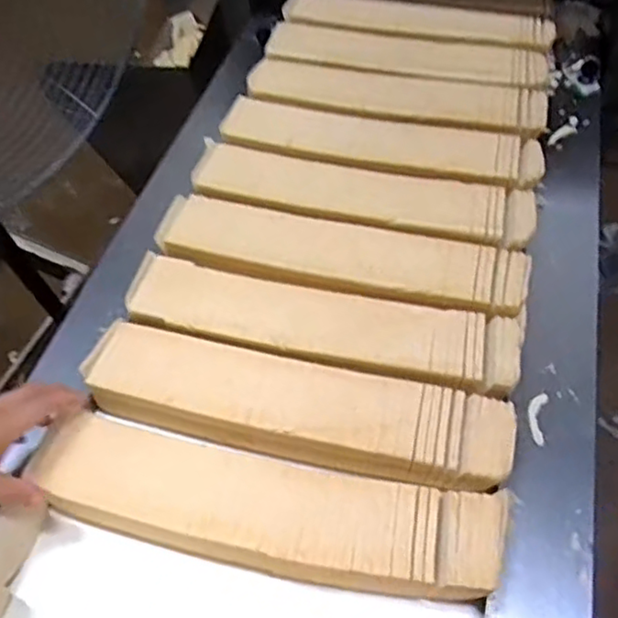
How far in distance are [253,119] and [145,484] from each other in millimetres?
442

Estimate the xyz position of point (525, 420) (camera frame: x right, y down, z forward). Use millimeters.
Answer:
(202, 104, 601)

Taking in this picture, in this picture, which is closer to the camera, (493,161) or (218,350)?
(218,350)

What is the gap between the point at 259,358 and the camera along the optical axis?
591 millimetres

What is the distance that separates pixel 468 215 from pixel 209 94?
14.55 inches

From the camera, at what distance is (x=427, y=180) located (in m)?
0.723

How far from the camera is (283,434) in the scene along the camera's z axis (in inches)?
22.00

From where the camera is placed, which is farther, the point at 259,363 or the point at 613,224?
the point at 613,224

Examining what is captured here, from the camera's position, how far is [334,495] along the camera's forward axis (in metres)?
0.521

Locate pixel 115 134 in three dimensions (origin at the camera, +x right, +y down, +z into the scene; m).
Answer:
(-0.408, -0.367, 1.359)

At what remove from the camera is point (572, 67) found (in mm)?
844

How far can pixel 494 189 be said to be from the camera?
70.3 cm

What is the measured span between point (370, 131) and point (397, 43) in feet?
0.594

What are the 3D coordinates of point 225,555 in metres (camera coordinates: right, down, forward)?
(-0.068, 0.201, 0.527)

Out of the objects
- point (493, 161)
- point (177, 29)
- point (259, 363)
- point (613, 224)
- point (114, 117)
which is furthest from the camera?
point (613, 224)

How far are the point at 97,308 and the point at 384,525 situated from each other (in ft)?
1.238

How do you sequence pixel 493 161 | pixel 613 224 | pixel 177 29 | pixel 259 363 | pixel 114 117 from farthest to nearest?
pixel 613 224, pixel 177 29, pixel 114 117, pixel 493 161, pixel 259 363

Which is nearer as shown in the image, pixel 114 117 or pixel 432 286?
pixel 432 286

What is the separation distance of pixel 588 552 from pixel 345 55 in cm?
64.6

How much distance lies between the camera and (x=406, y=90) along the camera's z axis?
2.665 ft

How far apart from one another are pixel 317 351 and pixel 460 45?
1.615 ft

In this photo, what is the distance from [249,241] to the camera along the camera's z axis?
68.6 centimetres

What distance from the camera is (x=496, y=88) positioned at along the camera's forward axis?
2.579ft
